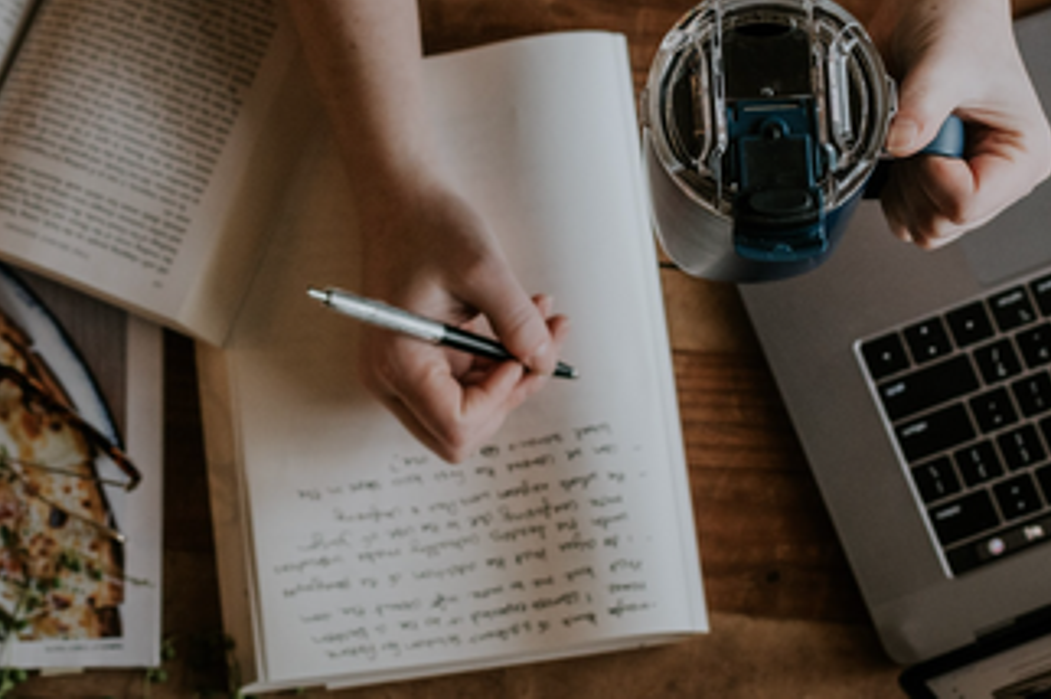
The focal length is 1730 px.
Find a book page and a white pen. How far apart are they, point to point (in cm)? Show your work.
Book page: at (556, 458), depth: about 76.6 cm
White pen: at (419, 328), depth: about 71.0 cm
Difference across the image: about 8.4 cm
Depth difference = 76.6 - 71.0 = 5.6 cm
Distance = sqrt(difference across the image^2 + depth difference^2) = sqrt(8.4^2 + 5.6^2) = 10.1 cm
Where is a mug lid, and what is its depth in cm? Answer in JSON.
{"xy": [768, 102], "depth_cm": 56.8}
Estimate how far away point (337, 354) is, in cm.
77.7
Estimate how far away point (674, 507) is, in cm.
76.7
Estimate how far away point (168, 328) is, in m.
0.798
